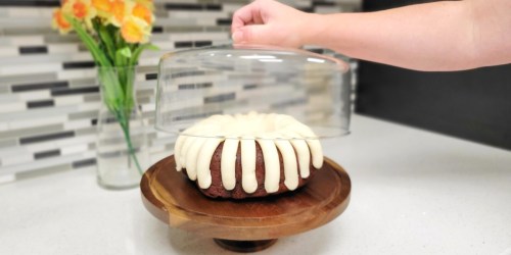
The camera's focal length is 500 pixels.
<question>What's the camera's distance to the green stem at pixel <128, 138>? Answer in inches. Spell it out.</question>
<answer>thirty-four inches</answer>
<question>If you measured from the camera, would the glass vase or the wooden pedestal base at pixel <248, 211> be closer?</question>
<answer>the wooden pedestal base</answer>
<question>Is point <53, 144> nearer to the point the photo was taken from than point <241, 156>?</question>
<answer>nope</answer>
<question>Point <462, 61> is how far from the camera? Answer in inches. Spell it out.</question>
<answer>twenty-nine inches</answer>
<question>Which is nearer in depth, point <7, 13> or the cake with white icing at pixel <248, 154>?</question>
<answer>the cake with white icing at pixel <248, 154></answer>
